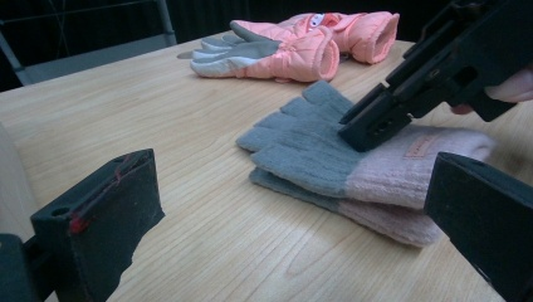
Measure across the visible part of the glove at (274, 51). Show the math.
Actual size: about 19.2 cm
Edge pixels: (204, 48), (339, 54)
Apparent size = sqrt((339 - 204)^2 + (54 - 48)^2) = 135 px
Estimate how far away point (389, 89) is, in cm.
18.0
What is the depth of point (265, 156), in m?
0.190
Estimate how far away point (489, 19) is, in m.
0.120
